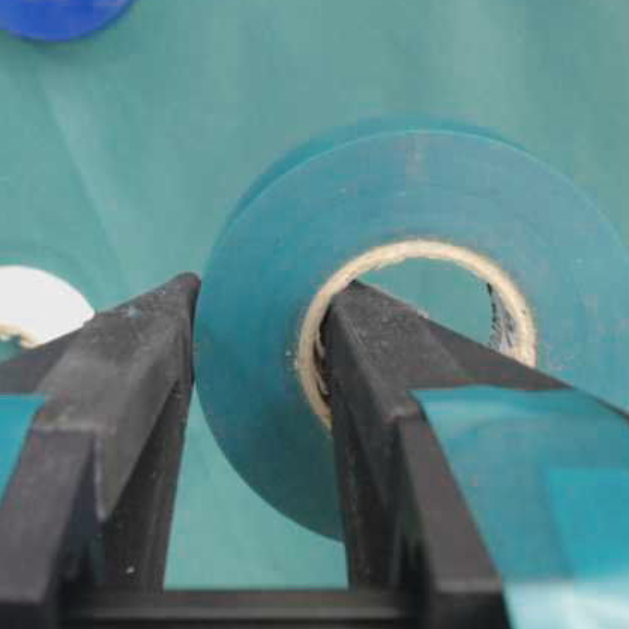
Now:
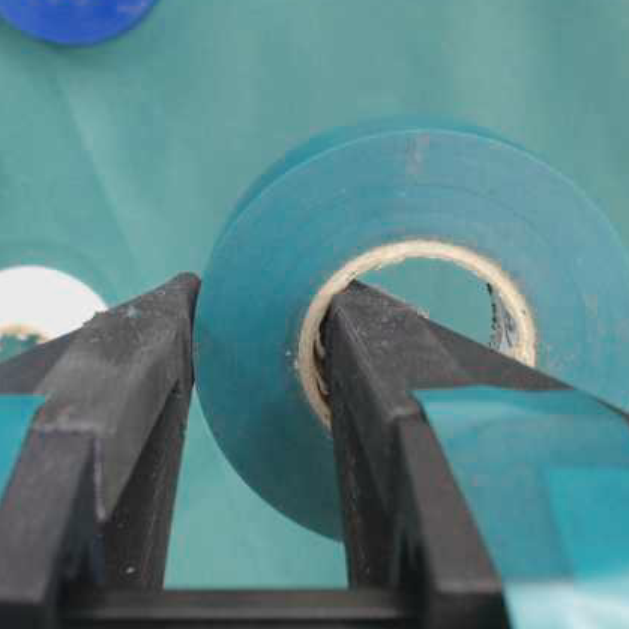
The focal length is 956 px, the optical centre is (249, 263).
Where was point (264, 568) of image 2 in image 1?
[254, 569]
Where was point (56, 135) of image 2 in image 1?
[37, 134]
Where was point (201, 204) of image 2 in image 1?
[185, 202]
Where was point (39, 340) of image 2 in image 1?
[22, 340]
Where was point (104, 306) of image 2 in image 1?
[95, 307]
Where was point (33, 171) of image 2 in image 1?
[14, 171]
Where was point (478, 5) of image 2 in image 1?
out of view
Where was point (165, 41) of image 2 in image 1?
[146, 37]
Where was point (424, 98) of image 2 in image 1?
[409, 91]
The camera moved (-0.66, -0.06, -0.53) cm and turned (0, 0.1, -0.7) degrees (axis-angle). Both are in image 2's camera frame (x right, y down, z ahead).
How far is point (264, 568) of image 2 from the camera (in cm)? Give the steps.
Same point in image 1: (254, 569)
Lens distortion: small
Without the rotation = (254, 569) rotated by (0, -0.1, 0.7) degrees = (249, 569)
Shift in x = 249 − 264 = -15 px
Pixels from centre = 249 − 249 = 0 px
Depth = (focal length × move right − pixels from centre × move ahead) ÷ shift = (956 × (-0.66) − 0 × (-0.53)) ÷ (-15) = (-630.96 − 0) ÷ (-15) = -630.96 ÷ (-15) = 42.1 cm
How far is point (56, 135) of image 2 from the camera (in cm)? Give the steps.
Same point in image 1: (37, 134)
Lens distortion: small
Without the rotation = (37, 134) rotated by (0, -0.1, 0.7) degrees = (37, 131)
Shift in x = 37 − 56 = -19 px
Pixels from centre = 37 − 249 = -212 px
Depth = (focal length × move right − pixels from centre × move ahead) ÷ shift = (956 × (-0.66) − (-212) × (-0.53)) ÷ (-19) = (-630.96 − 112.36) ÷ (-19) = -743.32 ÷ (-19) = 39.1 cm
